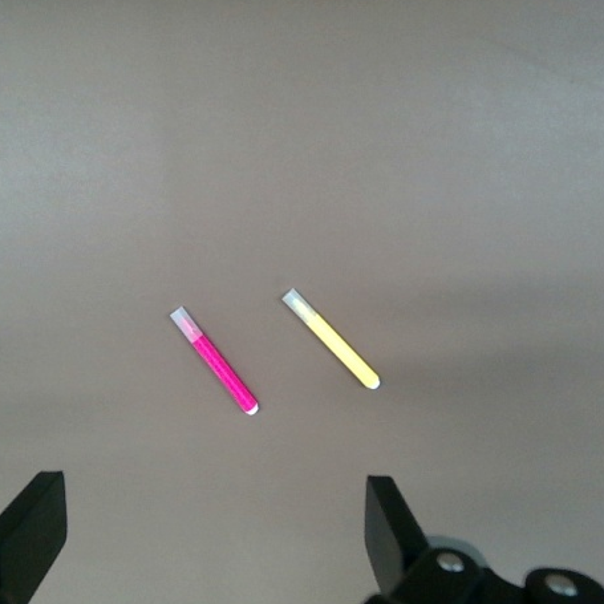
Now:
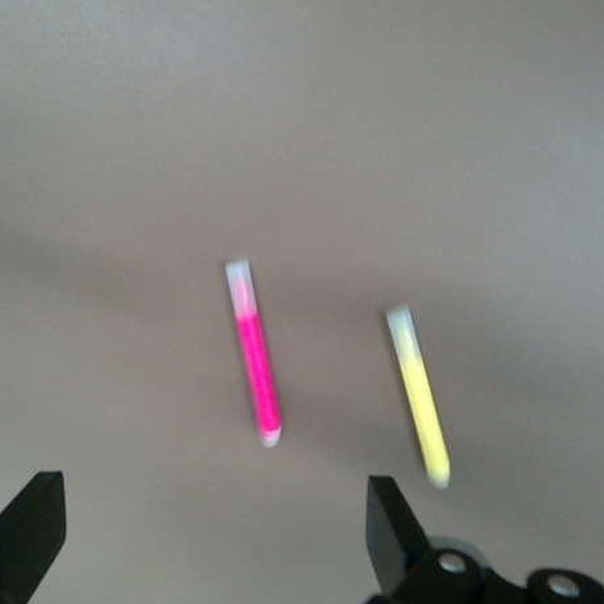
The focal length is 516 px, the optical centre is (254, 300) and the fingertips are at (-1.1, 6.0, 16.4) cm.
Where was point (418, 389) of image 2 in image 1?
[328, 335]
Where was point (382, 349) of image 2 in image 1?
[293, 320]
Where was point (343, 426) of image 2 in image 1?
[295, 382]
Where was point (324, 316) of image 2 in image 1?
[245, 317]
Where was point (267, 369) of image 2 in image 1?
[227, 367]
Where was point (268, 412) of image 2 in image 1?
[243, 396]
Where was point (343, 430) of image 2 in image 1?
[297, 384]
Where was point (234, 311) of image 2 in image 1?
[187, 339]
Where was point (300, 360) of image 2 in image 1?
[245, 352]
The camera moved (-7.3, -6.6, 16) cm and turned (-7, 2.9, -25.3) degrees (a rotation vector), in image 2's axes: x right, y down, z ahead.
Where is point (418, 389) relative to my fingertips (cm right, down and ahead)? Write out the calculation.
In image 1: (328, 335)
Lens distortion: small
Corrected for the turn = (328, 335) rotated by (7, -2.9, 25.3) degrees = (294, 296)
Disparity in x = 294 - 418 = -124 px
Pixels from centre = 294 - 254 = 40 px
Depth = (focal length * move right - pixels from centre * move ahead) / disparity = (516 * (-7.3) - 40 * 16) / (-124) = (-3766.8 - 640) / (-124) = -4406.8 / (-124) = 35.5 cm
Right of the camera = (x - centre x) * depth / focal length = (418 - 254) * 35.5 / 516 = 11.3 cm
Down from the camera = (y - centre y) * depth / focal length = (389 - 300) * 35.5 / 516 = 6.1 cm
Offset = (right, down, depth) - fingertips = (11.3, 6.1, 35.5) - (-1.1, 6.0, 16.4) = (12.4, 0.1, 19.1) cm
Between the fingers? no
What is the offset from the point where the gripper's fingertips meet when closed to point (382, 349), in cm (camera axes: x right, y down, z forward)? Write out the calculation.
In image 1: (293, 320)
Lens distortion: small
Corrected for the turn = (293, 320) rotated by (7, -2.9, 25.3) degrees = (269, 268)
Disparity in x = 269 - 382 = -113 px
Pixels from centre = 269 - 254 = 15 px
Depth = (focal length * move right - pixels from centre * move ahead) / disparity = (516 * (-7.3) - 15 * 16) / (-113) = (-3766.8 - 240) / (-113) = -4006.8 / (-113) = 35.5 cm
Right of the camera = (x - centre x) * depth / focal length = (382 - 254) * 35.5 / 516 = 8.8 cm
Down from the camera = (y - centre y) * depth / focal length = (349 - 300) * 35.5 / 516 = 3.4 cm
Offset = (right, down, depth) - fingertips = (8.8, 3.4, 35.5) - (-1.1, 6.0, 16.4) = (9.9, -2.6, 19.1) cm
Between the fingers? no
